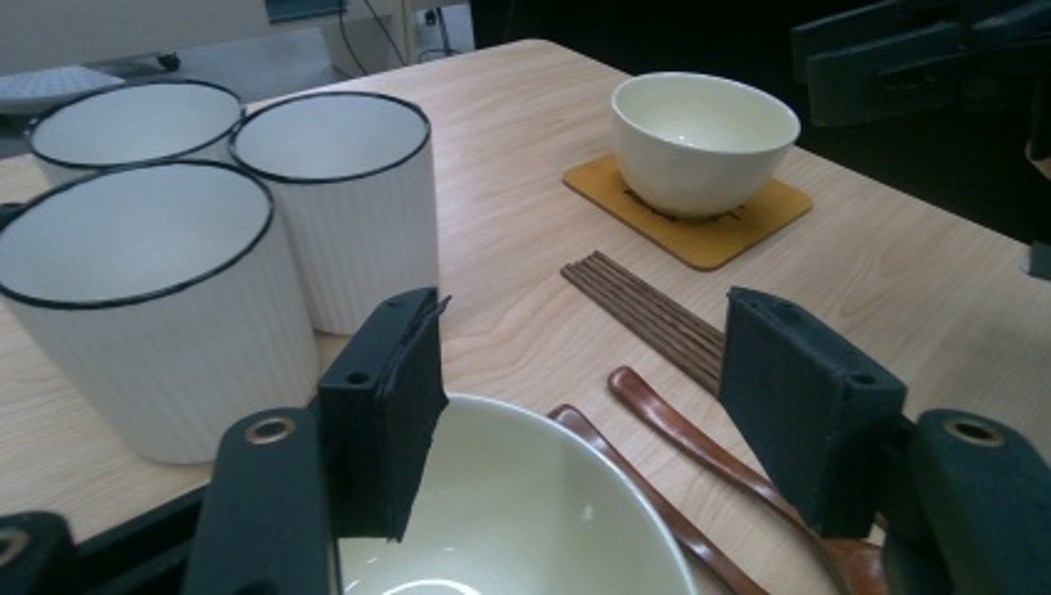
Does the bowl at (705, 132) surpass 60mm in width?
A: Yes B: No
A
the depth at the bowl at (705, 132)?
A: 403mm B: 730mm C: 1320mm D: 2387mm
A
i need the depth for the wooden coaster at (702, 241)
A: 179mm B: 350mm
B
